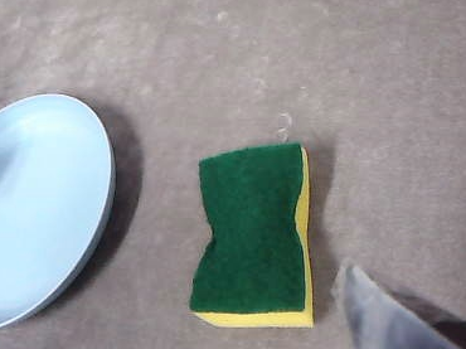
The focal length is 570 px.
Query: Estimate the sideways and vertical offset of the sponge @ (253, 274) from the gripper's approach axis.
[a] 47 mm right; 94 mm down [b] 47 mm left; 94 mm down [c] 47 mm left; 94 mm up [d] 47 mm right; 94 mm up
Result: a
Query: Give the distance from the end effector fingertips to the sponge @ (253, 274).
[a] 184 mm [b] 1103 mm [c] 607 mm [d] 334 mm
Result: a
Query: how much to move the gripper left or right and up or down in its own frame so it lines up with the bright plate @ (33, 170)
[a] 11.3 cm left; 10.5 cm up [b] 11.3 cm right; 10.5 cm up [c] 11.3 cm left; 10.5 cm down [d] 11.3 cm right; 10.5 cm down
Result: c
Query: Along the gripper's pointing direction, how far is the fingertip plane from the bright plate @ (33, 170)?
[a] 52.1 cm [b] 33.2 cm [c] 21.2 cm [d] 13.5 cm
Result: b
